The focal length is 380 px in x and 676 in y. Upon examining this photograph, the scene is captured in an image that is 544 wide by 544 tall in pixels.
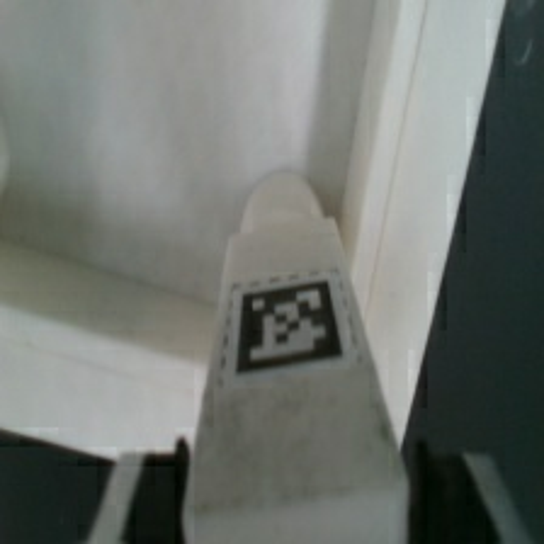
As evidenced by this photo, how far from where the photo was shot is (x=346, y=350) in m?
0.073

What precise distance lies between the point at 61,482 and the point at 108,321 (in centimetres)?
7.2

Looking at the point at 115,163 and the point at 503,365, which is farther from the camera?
the point at 503,365

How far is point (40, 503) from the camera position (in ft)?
0.555

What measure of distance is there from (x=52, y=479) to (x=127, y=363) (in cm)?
7.6

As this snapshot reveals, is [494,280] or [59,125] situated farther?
[494,280]

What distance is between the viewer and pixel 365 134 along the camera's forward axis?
0.385 feet

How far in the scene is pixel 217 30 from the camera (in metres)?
0.124

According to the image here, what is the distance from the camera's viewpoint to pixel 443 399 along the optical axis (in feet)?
0.532

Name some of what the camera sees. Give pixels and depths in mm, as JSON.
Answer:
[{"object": "leg", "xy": [292, 292], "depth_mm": 87}]

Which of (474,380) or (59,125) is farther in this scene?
(474,380)

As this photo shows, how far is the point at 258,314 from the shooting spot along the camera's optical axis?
84 mm

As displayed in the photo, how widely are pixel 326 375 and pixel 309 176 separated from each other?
0.072m

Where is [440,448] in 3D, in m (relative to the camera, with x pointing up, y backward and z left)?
(-0.044, -0.168, -0.072)

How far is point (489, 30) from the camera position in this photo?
10.2 centimetres

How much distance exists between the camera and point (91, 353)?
119 mm

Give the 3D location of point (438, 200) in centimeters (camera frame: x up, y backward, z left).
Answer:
(1.1, -11.2, -4.7)

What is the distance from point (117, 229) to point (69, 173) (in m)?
0.019
